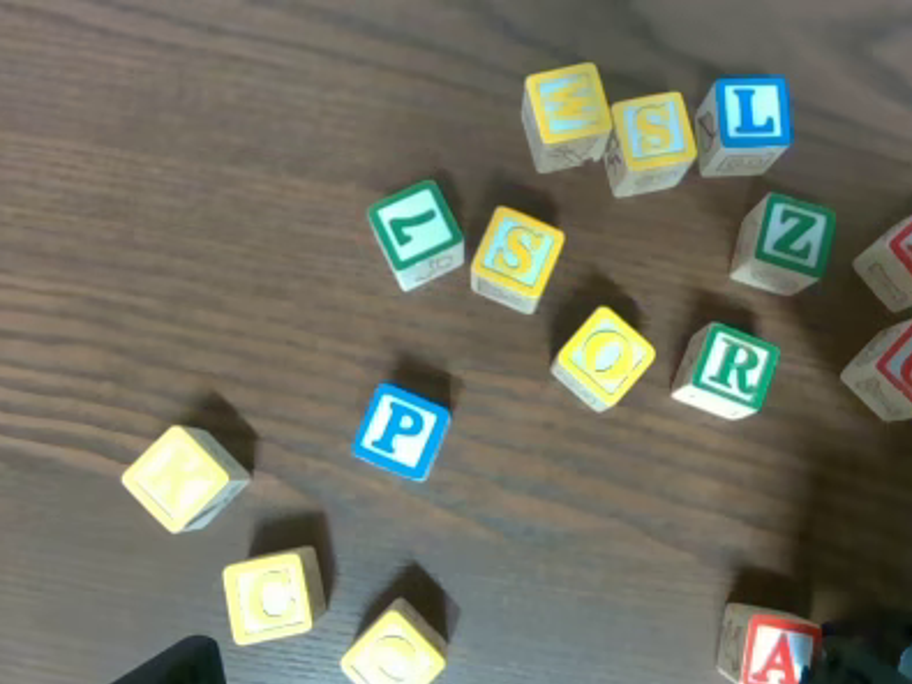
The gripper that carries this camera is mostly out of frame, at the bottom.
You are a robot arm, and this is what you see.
Q: If the end effector travels 30 cm straight along where it's pointed, does it stop short of the yellow block at (275, 581)? Return JSON.
A: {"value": false}
Q: How far do I need to slide sideways to line up with the yellow block at (275, 581)? Answer in centimetres. Return JSON. Count right as positive.
A: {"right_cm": -8.7}
